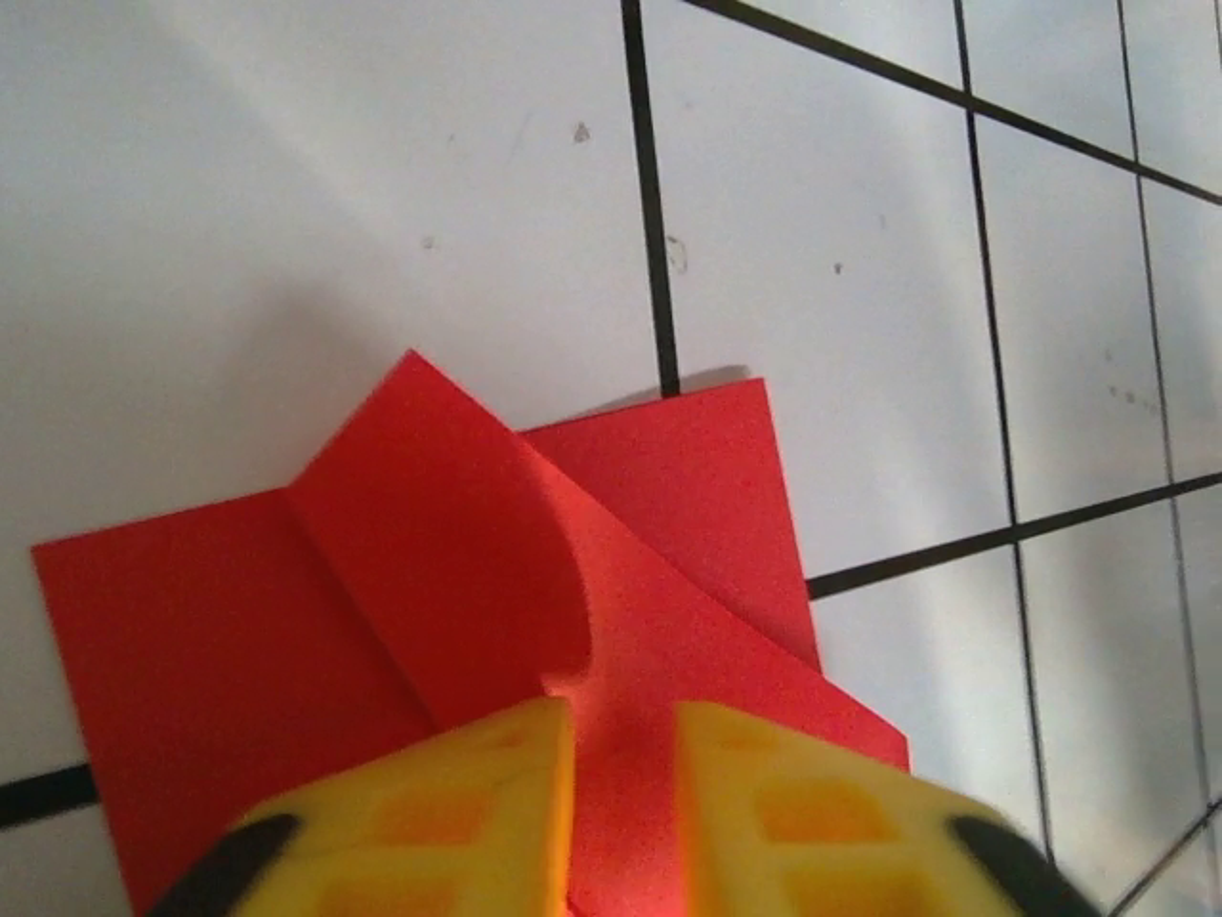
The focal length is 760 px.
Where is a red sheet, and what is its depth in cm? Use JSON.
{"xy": [231, 677], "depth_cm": 7.6}
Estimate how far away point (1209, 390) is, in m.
0.256
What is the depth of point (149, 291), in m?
0.075
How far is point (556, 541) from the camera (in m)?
0.097
